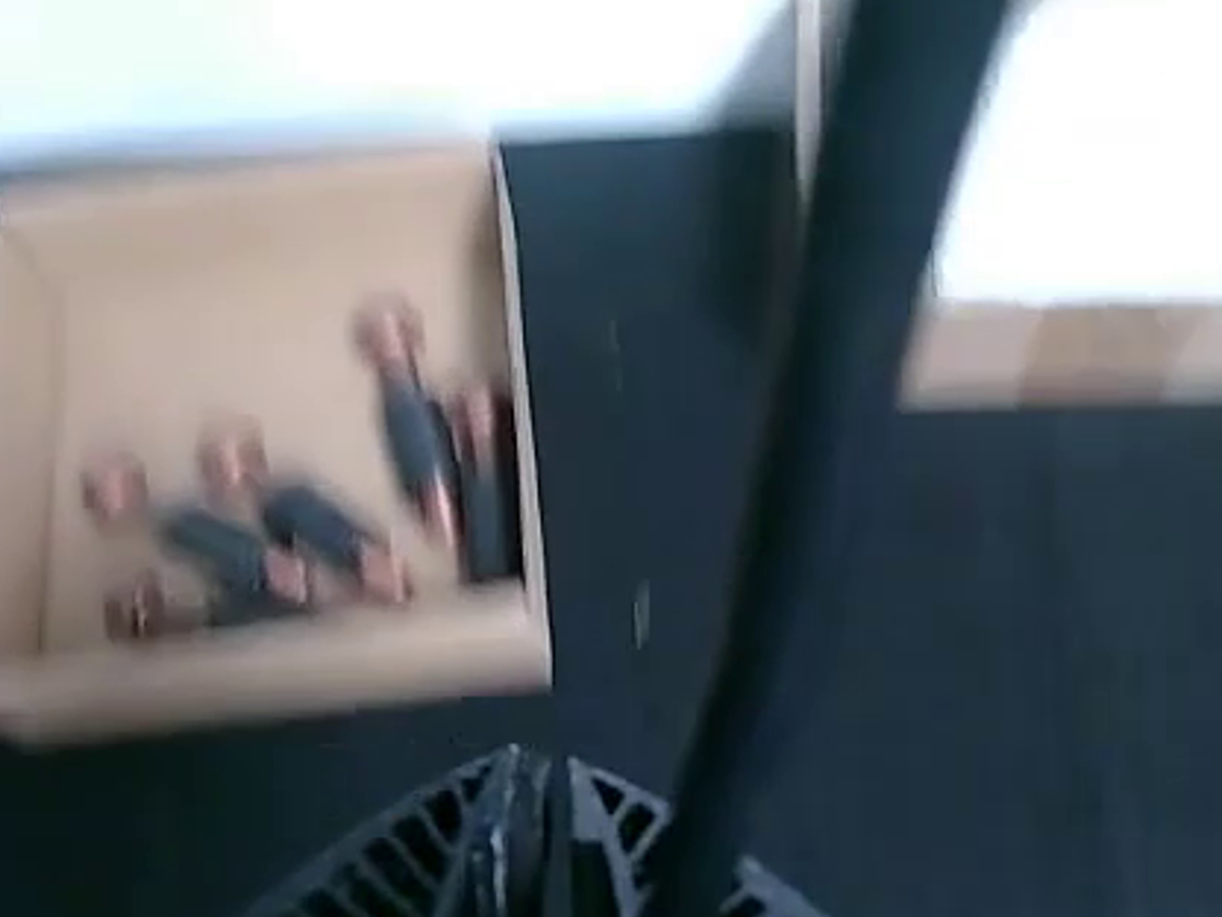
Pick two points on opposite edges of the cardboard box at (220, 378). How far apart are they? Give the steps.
Real size ≈ 16.8 cm
Opposite edges: (202, 173), (251, 717)
Size in the image = √((251 − 202)² + (717 − 173)²) = 546 px
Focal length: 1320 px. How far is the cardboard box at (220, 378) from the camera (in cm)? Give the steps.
Depth = focal length × real size / size in the image = 1320 × 16.8 / 546 = 40.6 cm
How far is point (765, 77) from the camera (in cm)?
42.9
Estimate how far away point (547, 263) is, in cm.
43.8
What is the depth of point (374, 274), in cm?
43.8
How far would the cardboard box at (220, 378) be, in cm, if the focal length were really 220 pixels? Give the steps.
Depth = focal length × real size / size in the image = 220 × 16.8 / 546 = 6.8 cm
